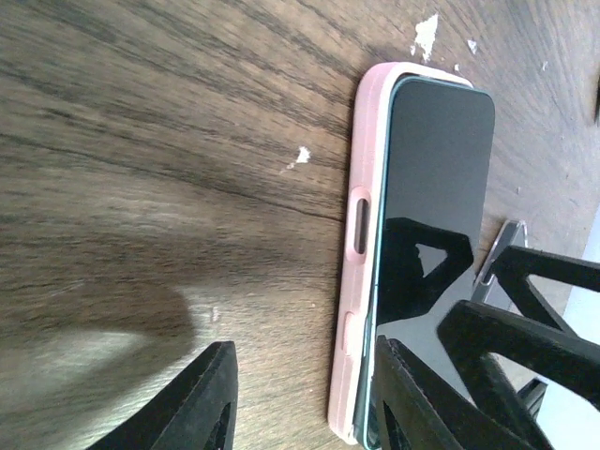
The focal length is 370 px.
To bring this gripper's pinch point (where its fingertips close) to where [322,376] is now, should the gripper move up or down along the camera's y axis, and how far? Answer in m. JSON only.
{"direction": "down", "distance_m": 0.025}

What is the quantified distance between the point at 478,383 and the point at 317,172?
0.261 feet

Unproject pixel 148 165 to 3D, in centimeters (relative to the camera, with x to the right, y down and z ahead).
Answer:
(-3.4, -1.4, 8.0)

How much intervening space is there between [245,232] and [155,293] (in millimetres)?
28

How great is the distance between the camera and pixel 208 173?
9.1 cm

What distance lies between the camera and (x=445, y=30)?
15.0cm

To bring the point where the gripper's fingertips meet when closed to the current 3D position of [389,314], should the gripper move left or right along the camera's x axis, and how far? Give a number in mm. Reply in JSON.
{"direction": "right", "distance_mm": 32}

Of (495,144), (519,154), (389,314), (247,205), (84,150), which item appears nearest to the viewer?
(84,150)

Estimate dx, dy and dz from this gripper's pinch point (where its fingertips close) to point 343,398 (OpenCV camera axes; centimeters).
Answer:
(1.5, 3.2, 4.7)

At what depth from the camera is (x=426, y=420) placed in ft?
0.190

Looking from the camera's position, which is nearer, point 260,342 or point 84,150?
point 84,150

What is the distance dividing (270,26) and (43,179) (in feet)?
0.207

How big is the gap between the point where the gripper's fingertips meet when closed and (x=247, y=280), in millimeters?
29

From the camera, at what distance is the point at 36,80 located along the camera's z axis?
0.063 metres

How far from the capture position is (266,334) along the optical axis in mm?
119

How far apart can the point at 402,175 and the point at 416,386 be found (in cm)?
7.7

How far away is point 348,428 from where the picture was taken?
144mm

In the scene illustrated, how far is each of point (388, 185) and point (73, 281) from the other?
9.3 centimetres

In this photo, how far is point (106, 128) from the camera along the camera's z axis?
2.85 inches

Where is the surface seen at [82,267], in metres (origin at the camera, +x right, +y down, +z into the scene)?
(-0.046, 0.008, 0.075)

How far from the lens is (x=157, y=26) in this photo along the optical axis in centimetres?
7.4

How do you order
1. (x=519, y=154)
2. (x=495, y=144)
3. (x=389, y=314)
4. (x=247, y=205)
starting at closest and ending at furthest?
(x=247, y=205)
(x=389, y=314)
(x=495, y=144)
(x=519, y=154)

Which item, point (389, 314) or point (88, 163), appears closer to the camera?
point (88, 163)

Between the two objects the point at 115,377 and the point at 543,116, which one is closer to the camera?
the point at 115,377

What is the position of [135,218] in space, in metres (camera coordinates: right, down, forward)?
(-0.037, -0.002, 0.081)

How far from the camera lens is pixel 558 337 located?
94 mm

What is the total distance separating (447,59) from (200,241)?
0.133 metres
